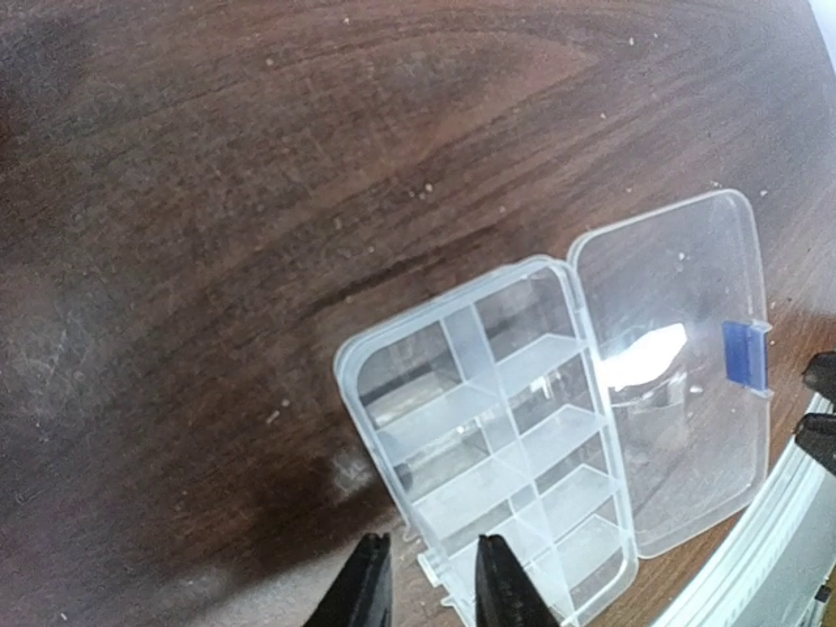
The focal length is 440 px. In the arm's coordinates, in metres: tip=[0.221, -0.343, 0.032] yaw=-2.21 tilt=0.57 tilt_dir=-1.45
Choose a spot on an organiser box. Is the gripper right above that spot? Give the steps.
Organiser box: at (497, 418)
Where the gripper would land: (406, 523)
Error right in the picture: about 0.028 m
Error up in the picture: about 0.027 m
Picture right, in the arm's axes = (cos(yaw), sin(yaw)) = (cos(-2.21), sin(-2.21)) = (-0.597, -0.803)
Picture up, in the arm's axes = (-sin(yaw), cos(yaw)) = (0.803, -0.597)
Move = error right * picture right + error up * picture up = 0.028 * (-0.597, -0.803) + 0.027 * (0.803, -0.597) = (0.005, -0.039) m
New position = tip + move = (0.221, -0.343) + (0.005, -0.039) = (0.226, -0.382) m
Distance to move = sqrt(0.005^2 + (-0.039)^2) = 0.039 m
Lined up (within 0.02 m)? 0.039 >= 0.02, so no
